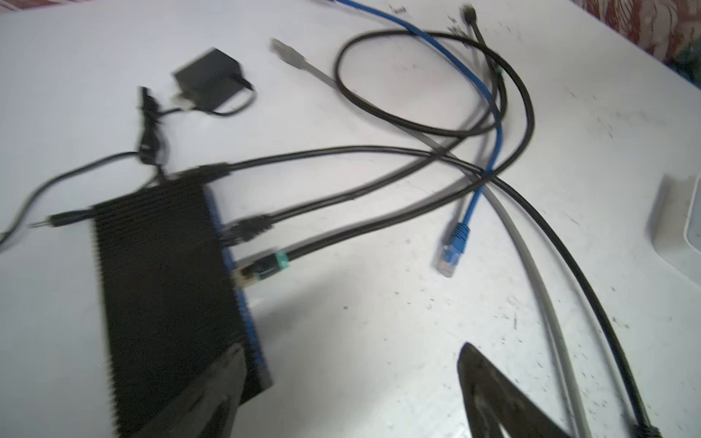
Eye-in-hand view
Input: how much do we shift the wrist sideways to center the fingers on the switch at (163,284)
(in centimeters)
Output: Left 10.7 cm.
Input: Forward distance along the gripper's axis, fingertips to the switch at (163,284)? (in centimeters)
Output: 5.1 cm.
